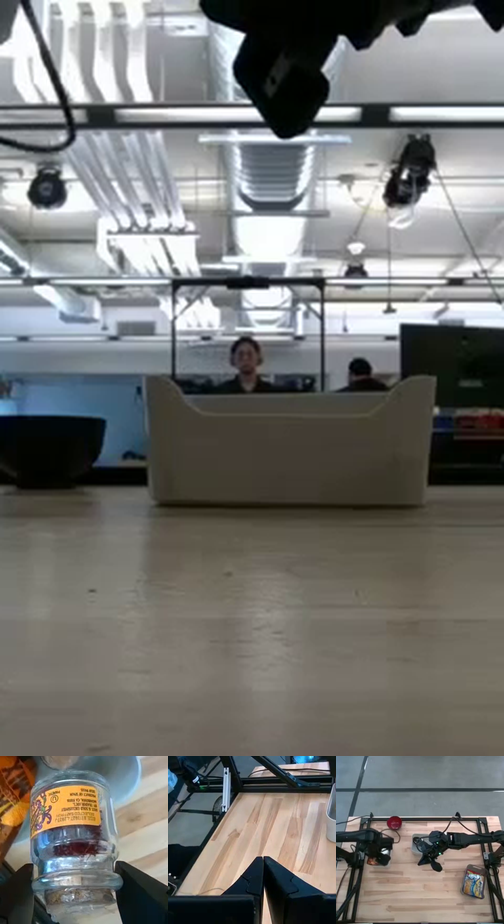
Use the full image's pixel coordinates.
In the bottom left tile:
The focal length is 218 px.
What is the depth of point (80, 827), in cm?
8.9
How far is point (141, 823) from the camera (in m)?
0.273
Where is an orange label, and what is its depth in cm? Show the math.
Location: (71, 808)
Edge pixels: (30, 815), (97, 802)
Size in pixels = sqrt((97 - 30)**2 + (815 - 802)**2) = 68 px
True size ~ 3.1 cm
Depth = focal length * true size / size in pixels = 218 * 3.1 / 68 = 9.9 cm
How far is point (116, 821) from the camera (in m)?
0.273
